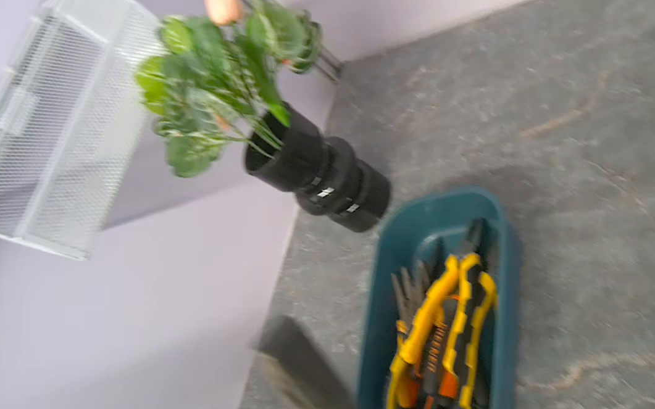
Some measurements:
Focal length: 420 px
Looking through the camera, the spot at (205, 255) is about 73 centimeters away.
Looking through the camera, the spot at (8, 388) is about 57 centimeters away.
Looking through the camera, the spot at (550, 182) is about 42 centimeters away.
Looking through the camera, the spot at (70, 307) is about 62 centimeters away.
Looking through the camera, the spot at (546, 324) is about 36 centimeters away.
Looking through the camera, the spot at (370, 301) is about 45 centimeters away.
